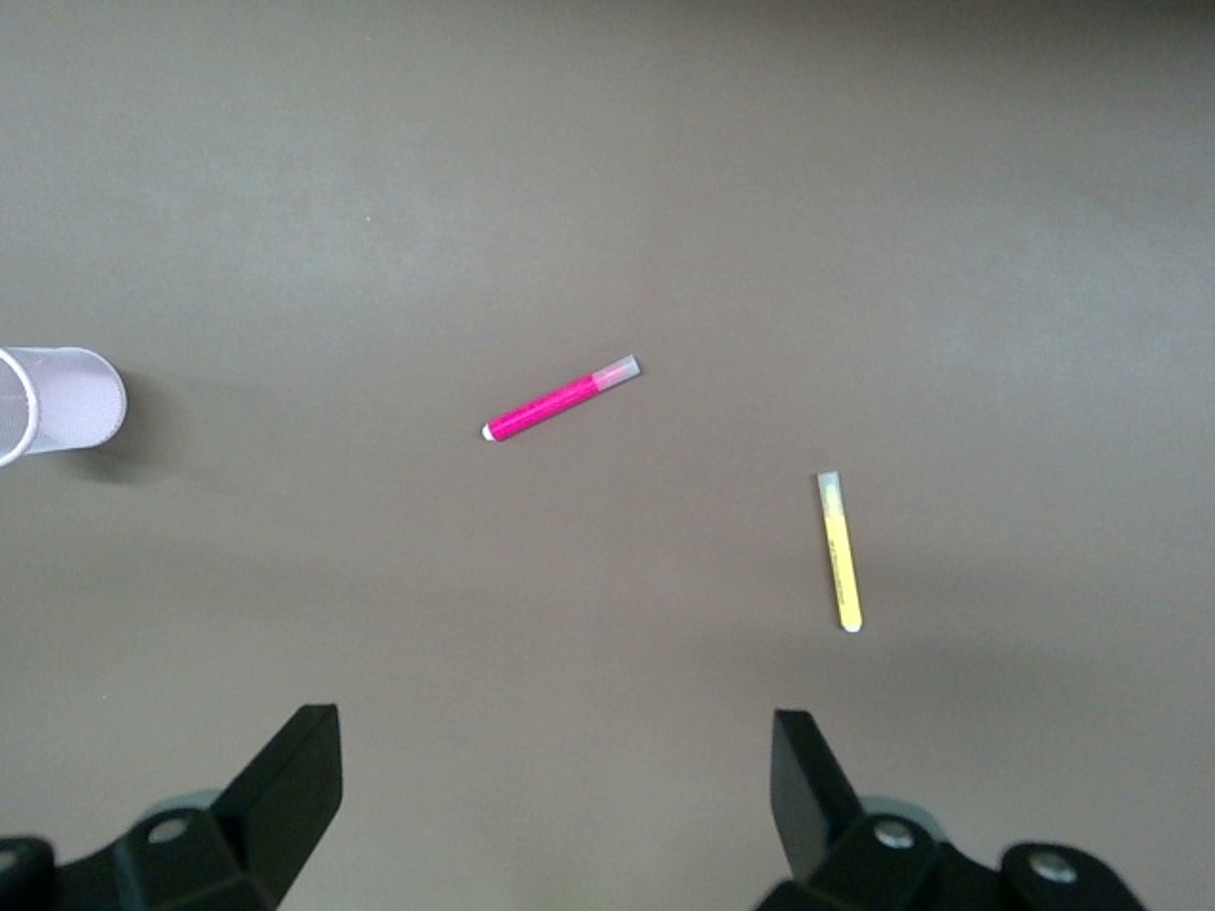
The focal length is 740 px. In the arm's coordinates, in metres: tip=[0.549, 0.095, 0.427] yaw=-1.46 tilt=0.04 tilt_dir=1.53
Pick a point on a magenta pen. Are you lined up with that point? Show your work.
Magenta pen: at (562, 403)
Going straight down, the gripper lands at: (616, 473)
Offset right in the image ≈ -0.042 m
Offset up in the image ≈ 0.057 m
Image right, in the arm's axes = (cos(yaw), sin(yaw)) = (cos(-1.46), sin(-1.46)) = (0.111, -0.994)
Image up, in the arm's axes = (-sin(yaw), cos(yaw)) = (0.994, 0.111)
Move = offset right × image right + offset up × image up = -0.042 × (0.111, -0.994) + 0.057 × (0.994, 0.111) = (0.052, 0.048) m
Target = tip + move = (0.549, 0.095) + (0.052, 0.048) = (0.601, 0.143) m
Distance to move = √(0.052² + 0.048²) = 0.071 m
Lined up (within 0.02 m)? 0.071 ≥ 0.02, so no
